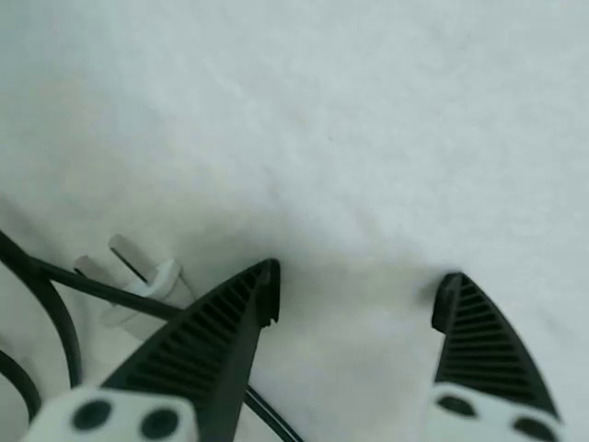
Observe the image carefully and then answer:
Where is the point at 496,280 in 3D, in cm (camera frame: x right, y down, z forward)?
(6.9, 2.2, 13.9)

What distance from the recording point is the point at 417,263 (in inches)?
5.53

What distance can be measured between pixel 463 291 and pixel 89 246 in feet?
0.412

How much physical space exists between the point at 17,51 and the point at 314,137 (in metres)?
0.093

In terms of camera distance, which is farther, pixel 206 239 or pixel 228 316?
pixel 206 239

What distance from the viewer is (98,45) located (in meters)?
0.123

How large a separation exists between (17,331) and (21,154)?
0.074 meters

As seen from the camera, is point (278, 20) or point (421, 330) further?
point (421, 330)

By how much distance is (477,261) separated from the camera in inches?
5.42

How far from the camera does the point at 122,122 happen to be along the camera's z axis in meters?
0.132

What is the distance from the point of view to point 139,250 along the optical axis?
15.0 centimetres

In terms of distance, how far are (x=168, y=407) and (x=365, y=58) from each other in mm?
99

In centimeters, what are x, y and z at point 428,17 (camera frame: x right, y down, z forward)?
(3.7, -5.3, 11.2)

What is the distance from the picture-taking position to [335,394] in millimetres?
167

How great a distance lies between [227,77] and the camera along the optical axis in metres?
0.123

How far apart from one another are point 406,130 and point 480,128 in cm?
2.1

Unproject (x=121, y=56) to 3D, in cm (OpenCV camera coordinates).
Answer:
(-5.0, -4.7, 12.4)

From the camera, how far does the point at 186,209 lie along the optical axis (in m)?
0.142

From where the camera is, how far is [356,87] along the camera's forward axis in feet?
0.396
